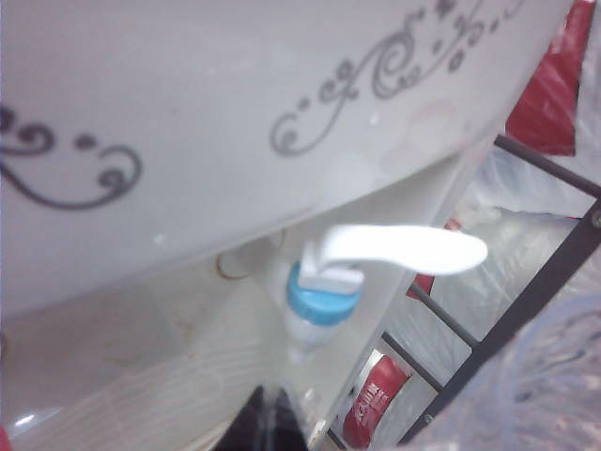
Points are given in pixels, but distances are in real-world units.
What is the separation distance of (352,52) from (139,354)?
14.4 centimetres

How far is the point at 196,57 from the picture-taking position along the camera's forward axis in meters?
0.062

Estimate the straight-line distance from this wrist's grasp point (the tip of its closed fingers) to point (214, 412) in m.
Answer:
0.183

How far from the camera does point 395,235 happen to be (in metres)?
0.124

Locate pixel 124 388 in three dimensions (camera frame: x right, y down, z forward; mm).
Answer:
(-77, 67, 179)

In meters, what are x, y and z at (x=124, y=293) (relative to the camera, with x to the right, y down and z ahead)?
(-0.062, 0.022, 0.144)

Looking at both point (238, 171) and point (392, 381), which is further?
point (392, 381)

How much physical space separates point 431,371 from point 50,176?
522 millimetres

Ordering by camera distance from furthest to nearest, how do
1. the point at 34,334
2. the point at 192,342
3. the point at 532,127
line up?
the point at 532,127
the point at 192,342
the point at 34,334

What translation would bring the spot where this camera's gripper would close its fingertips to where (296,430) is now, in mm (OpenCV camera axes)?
(7, 1, -13)

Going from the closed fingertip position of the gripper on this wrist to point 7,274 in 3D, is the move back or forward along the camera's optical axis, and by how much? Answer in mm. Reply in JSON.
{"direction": "back", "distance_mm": 31}

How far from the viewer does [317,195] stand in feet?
0.336

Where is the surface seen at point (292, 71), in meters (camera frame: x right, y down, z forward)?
(-0.003, -0.027, 0.074)

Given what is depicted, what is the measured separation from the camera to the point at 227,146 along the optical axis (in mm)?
75

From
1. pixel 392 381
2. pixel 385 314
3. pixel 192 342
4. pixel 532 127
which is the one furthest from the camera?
pixel 392 381

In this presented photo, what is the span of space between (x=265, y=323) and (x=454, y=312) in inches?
12.27

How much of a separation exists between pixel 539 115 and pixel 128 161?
13.84 inches

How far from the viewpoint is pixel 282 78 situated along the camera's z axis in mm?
74

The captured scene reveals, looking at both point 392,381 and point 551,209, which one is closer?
point 551,209

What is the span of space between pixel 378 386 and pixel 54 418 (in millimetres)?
548

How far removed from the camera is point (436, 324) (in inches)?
19.30

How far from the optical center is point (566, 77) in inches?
12.32

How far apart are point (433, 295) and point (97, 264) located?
1.521 ft

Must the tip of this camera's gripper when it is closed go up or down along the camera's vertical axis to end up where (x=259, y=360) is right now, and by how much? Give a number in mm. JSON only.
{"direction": "down", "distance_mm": 41}

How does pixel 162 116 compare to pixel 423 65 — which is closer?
pixel 162 116

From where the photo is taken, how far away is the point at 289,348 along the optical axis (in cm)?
16.0

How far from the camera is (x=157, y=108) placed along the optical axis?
2.47 inches
